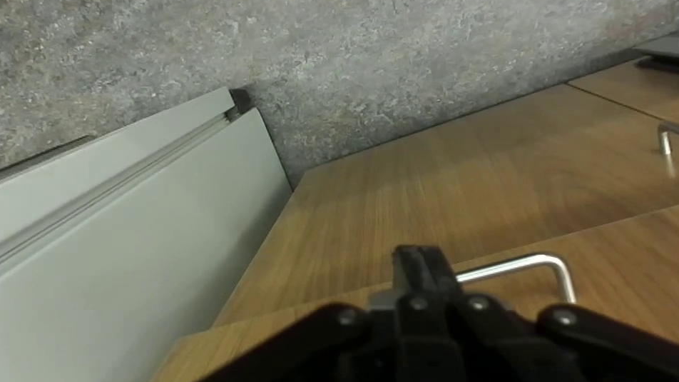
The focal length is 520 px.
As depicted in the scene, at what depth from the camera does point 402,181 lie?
668 millimetres

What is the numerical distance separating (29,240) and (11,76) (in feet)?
2.924

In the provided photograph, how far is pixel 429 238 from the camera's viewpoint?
0.472 meters

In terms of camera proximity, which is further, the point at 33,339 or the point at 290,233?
the point at 290,233

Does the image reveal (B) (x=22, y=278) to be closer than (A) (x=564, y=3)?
Yes

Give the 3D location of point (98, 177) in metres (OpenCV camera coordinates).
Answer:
(-0.230, -0.013, 0.492)

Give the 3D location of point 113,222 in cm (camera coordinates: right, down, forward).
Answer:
(-21.5, 3.0, 48.8)

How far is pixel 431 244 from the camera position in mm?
461

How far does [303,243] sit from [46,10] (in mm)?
839

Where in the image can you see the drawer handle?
(513, 265)

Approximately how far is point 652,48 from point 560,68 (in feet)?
0.758

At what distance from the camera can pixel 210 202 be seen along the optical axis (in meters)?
0.694

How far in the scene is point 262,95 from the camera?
103.9 centimetres

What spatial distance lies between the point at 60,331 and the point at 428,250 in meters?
0.340

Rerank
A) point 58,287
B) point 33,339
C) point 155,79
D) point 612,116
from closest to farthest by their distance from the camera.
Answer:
point 33,339 → point 58,287 → point 612,116 → point 155,79

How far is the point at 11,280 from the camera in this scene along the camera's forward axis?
361 mm

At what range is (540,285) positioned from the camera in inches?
11.90

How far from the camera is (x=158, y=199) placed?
57.4cm
